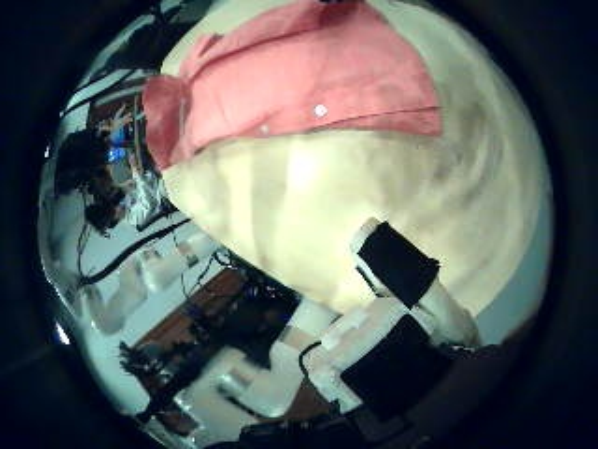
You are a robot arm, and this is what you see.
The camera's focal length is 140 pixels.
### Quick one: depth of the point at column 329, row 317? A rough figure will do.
29 cm

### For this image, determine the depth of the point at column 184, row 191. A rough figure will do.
43 cm

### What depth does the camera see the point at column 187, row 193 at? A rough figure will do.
42 cm

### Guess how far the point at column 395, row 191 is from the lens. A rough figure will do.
14 cm

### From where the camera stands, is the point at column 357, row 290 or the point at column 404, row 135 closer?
the point at column 404, row 135

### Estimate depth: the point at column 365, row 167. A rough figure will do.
15 cm

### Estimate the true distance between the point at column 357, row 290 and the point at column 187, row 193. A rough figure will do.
58 cm

